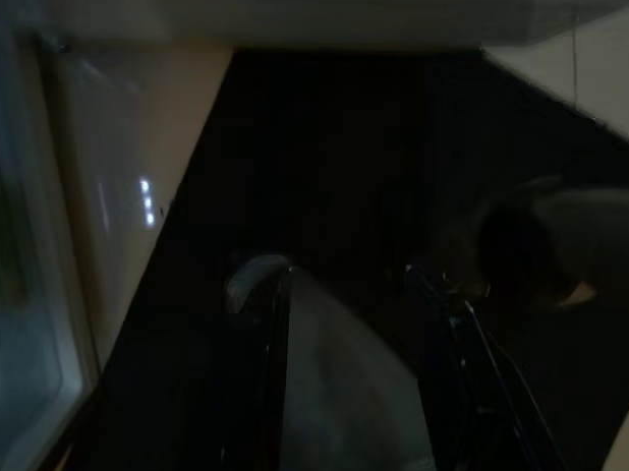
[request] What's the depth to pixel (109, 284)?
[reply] 61.3 cm
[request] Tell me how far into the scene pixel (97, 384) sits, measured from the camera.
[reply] 59.7 cm
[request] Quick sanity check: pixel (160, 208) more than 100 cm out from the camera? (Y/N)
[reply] N
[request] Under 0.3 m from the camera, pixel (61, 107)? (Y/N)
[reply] N
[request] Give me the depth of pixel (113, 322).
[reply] 61.8 cm
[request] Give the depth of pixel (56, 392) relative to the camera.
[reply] 52.1 cm
